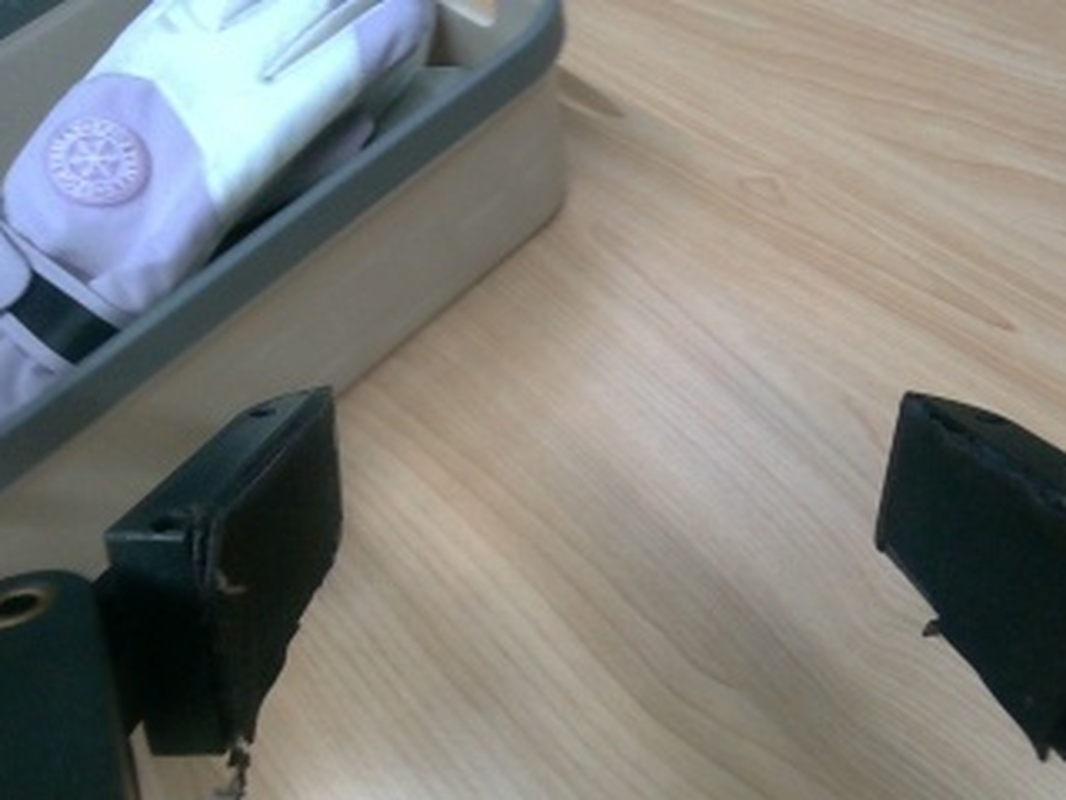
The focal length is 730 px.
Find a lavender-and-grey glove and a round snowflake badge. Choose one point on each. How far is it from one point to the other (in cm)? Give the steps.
Lavender-and-grey glove: pixel (228, 75), depth ~ 24.1 cm
Round snowflake badge: pixel (94, 148), depth ~ 23.5 cm
Difference across the image ~ 4.9 cm
Depth difference = 24.1 - 23.5 = 0.6 cm
Total distance = sqrt(difference across the image**2 + depth difference**2) = sqrt(4.9**2 + 0.6**2) = 4.9 cm
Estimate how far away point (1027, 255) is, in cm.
25.5
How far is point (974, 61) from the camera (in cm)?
30.2
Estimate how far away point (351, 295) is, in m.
0.23
